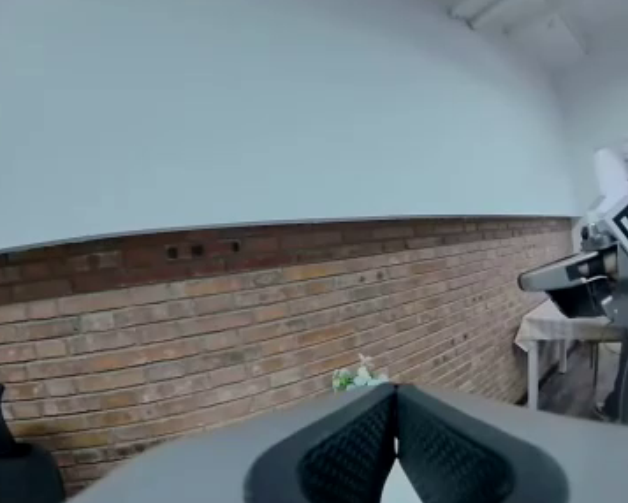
From this vantage point, how far off is the spot at pixel x=467, y=243?
about 1.275 metres
Which one is more distant from the lens: the spot at pixel x=414, y=136 or the spot at pixel x=264, y=141?
the spot at pixel x=414, y=136
Depth reading at the spot at pixel x=569, y=262?
about 0.222 metres
Distance to the spot at pixel x=461, y=125 exceeds distance to the spot at pixel x=236, y=113 by how much?
about 0.368 metres
The spot at pixel x=305, y=69 is how far from the camera?
about 0.864 metres
What's the length of the vector from the spot at pixel x=236, y=113 to the spot at pixel x=264, y=141?
about 0.123 metres
